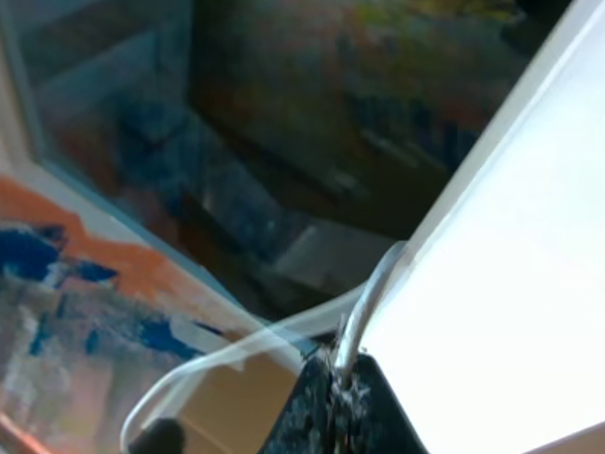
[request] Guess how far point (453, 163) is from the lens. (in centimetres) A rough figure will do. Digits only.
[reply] 169
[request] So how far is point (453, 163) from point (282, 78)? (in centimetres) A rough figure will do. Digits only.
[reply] 67
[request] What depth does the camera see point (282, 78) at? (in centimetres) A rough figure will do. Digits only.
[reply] 176
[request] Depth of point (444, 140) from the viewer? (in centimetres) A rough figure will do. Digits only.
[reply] 176
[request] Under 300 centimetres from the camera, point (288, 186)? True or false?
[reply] true
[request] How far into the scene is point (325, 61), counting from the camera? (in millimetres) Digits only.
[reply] 1879
